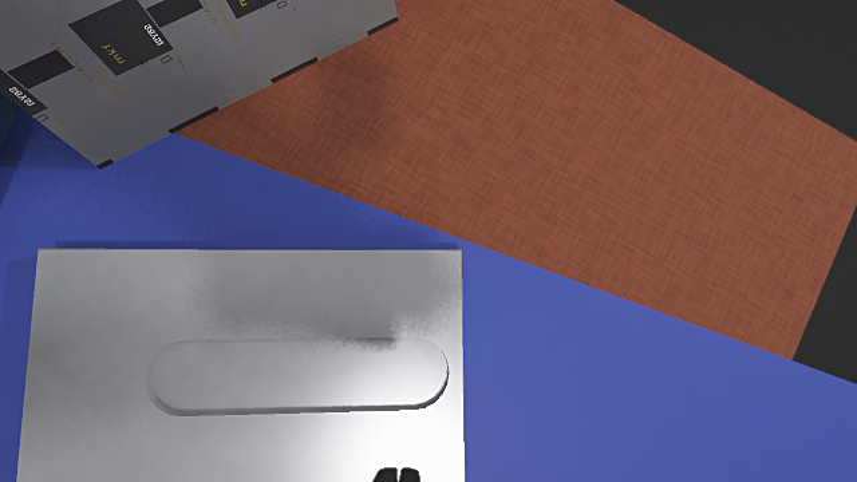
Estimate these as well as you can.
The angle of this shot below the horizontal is 82°.
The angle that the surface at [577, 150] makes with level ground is 0°.
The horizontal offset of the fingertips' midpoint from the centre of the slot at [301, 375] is 4.2 cm.
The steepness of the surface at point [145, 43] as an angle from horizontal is 67°.
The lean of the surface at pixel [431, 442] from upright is 90°.
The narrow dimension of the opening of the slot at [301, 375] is 3.0 cm.
